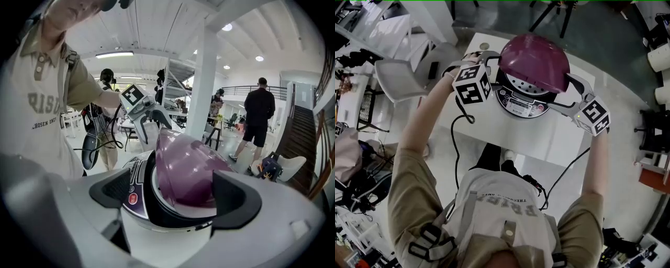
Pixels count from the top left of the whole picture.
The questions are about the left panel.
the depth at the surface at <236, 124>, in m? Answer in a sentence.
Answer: The estimated depth of the surface at <236, 124> from the camera is 4.931 m.
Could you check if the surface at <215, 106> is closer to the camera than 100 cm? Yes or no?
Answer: no
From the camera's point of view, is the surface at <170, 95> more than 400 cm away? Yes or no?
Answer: no
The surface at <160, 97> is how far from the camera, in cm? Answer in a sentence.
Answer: Measured from the camera, the surface at <160, 97> is 117.4 cm away.
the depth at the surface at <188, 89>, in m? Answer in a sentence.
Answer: The surface at <188, 89> appears at a camera distance of 1.377 m.
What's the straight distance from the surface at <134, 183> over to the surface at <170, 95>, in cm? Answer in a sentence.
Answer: As the crow flies, the surface at <134, 183> to the surface at <170, 95> is 214.3 cm.
